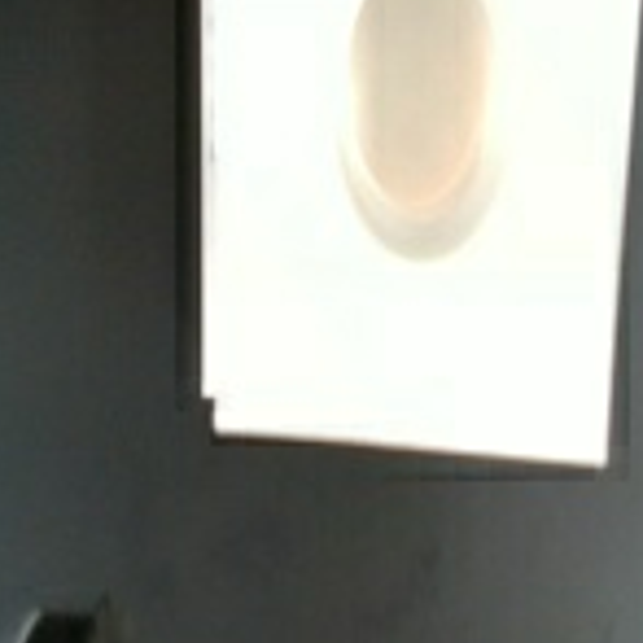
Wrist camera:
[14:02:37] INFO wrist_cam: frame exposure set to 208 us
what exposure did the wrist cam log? The wrist cam logged an exposure of 208 us.
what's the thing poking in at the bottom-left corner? Unclear, a small dark piece with a pale curved edge
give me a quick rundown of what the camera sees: A blown-out white rectangular panel or sheet with a beige rounded shape on it, against a dark grey background. A small dark object pokes in at the bottom-left corner. The image is blurry, so fine detail is lost.
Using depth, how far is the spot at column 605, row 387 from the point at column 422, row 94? The vector from the spot at column 605, row 387 to the point at column 422, row 94 has a length of 0.059 m.
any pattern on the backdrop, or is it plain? Plain, no clear pattern
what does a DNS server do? It translates domain names into IP addresses.
